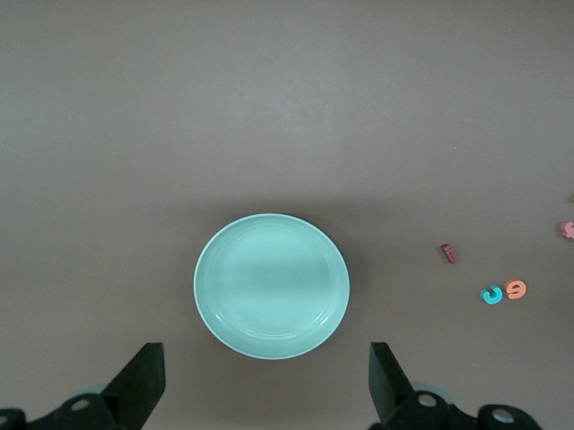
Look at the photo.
Does the green plate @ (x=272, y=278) lie closer than 100 mm to the tips of the claw?
=> No
